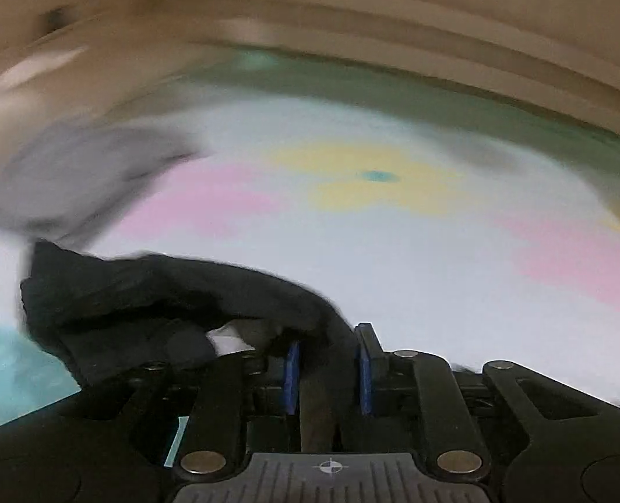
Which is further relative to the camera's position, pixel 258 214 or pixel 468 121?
pixel 468 121

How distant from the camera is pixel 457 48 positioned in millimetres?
1095

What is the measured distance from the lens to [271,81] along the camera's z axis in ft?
3.418

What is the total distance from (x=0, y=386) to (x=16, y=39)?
0.884 metres

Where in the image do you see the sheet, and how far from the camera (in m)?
(452,254), 0.551 m

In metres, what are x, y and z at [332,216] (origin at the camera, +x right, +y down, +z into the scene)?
(0.030, -0.047, 0.590)

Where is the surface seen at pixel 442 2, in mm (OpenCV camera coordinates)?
(360, -691, 1027)

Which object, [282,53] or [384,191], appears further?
[282,53]

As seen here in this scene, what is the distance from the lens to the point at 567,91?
1.088m

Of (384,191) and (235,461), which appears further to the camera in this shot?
(384,191)

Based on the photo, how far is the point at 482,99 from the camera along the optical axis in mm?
1161

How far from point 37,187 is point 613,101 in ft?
4.871

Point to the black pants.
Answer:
(149, 295)

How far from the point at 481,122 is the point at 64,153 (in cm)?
94.2

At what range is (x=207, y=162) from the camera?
26.67 inches

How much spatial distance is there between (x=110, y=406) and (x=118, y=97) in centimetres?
86.0

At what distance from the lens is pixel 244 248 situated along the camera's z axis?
1.674 feet

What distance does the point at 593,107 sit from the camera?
1089mm

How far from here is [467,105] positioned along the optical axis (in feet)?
3.621
